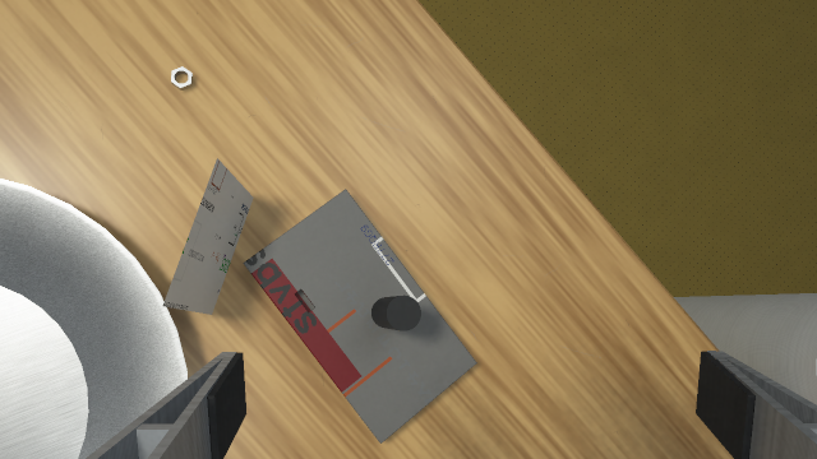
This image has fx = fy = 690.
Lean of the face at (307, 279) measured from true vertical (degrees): 90 degrees
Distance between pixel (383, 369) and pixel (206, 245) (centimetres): 10.5 cm
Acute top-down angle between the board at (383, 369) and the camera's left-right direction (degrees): 52 degrees
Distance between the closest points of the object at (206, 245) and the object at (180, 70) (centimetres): 5.4 cm
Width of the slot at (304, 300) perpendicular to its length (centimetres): 0.4 cm
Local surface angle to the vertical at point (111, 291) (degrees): 71 degrees
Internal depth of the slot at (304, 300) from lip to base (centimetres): 0.7 cm
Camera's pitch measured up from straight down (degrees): 13 degrees
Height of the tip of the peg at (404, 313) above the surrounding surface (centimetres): 4.5 cm
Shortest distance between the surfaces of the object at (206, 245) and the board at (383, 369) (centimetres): 0.6 cm
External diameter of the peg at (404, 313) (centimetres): 1.5 cm
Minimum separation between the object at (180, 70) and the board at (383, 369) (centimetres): 8.7 cm
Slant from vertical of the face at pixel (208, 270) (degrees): 10 degrees
